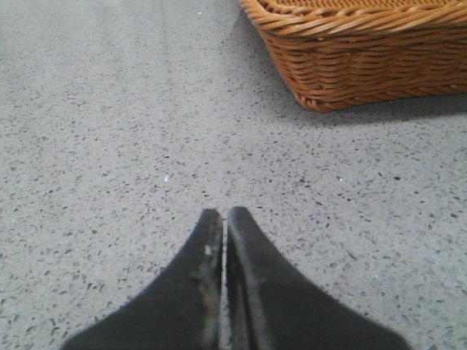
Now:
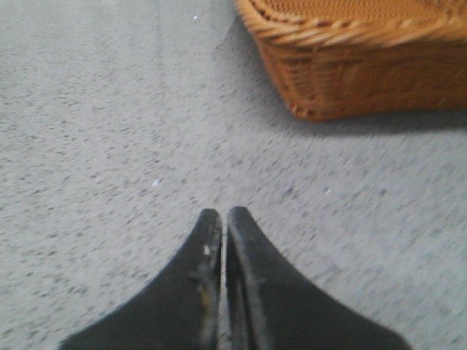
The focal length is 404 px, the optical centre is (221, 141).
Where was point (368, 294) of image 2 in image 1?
[386, 280]
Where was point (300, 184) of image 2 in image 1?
[312, 173]
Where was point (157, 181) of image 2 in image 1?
[168, 176]
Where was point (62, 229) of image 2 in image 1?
[77, 227]
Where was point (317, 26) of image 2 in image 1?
[322, 16]
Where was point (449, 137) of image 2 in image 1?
[462, 121]
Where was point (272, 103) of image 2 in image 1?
[280, 94]
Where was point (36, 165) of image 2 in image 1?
[49, 165]
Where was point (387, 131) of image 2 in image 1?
[398, 117]
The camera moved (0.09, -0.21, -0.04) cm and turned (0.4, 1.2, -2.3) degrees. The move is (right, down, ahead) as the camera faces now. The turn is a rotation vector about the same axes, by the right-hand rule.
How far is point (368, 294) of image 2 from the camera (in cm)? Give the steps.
Match in image 1: (386, 280)
Lens distortion: small
With the camera's turn undone = (386, 280) rotated by (-0.4, -1.2, 2.3) degrees = (371, 288)
Parallax in y = 288 - 294 = -6 px, too small to triangulate
Depth ≈ 15.5 cm
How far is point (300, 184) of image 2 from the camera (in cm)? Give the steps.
Match in image 1: (312, 173)
Lens distortion: small
With the camera's turn undone = (312, 173) rotated by (-0.4, -1.2, 2.3) degrees = (302, 179)
Parallax in y = 179 - 184 = -5 px, too small to triangulate
Depth ≈ 20.7 cm
